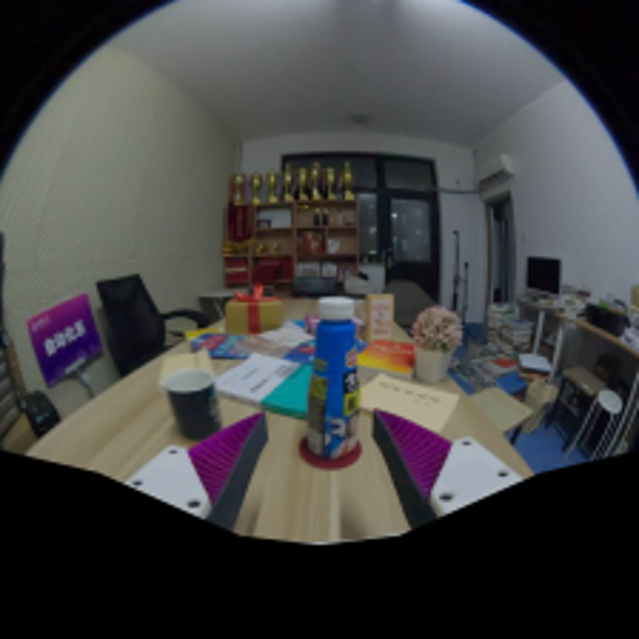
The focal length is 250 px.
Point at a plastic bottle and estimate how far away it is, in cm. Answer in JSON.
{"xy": [335, 395], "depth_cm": 27.6}
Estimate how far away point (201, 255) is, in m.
2.581
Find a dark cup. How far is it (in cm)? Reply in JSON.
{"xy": [201, 417], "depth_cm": 29.5}
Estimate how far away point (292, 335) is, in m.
0.786
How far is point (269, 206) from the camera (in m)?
3.135
